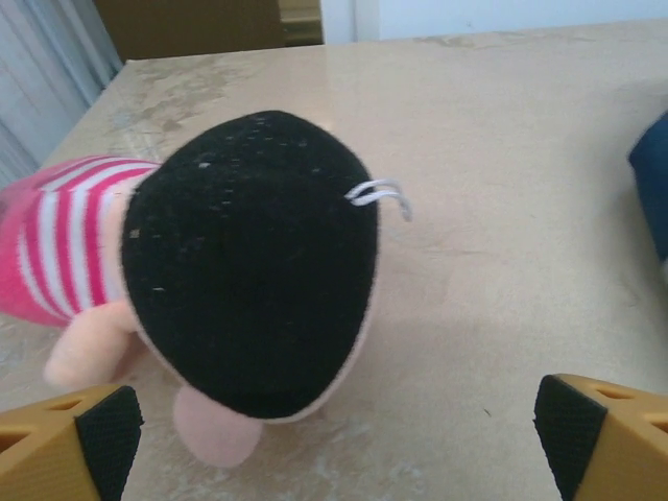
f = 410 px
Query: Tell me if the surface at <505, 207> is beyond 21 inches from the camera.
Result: no
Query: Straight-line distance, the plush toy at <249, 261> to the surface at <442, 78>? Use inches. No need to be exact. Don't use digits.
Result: ten inches
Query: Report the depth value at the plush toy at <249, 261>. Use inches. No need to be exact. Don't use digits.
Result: five inches
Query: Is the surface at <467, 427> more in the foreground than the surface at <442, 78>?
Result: yes
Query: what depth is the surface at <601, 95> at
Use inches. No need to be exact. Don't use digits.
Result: eleven inches
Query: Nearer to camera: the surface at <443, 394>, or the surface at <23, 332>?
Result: the surface at <443, 394>
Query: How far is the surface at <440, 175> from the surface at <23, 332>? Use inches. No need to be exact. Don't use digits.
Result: nine inches
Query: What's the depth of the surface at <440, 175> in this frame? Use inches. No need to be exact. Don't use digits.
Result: ten inches
